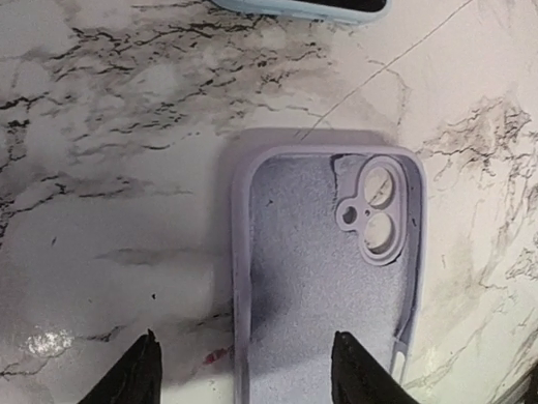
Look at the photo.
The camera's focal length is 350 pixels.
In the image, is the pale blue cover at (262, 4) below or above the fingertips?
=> above
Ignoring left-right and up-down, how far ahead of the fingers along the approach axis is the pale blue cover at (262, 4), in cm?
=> 5.0 cm
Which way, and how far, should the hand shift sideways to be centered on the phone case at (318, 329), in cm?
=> 2.8 cm to the right
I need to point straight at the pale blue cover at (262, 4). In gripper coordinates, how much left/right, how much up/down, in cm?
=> 0.5 cm to the right and 9.2 cm up
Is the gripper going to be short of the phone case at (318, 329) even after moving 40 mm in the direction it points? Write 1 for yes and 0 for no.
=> 0
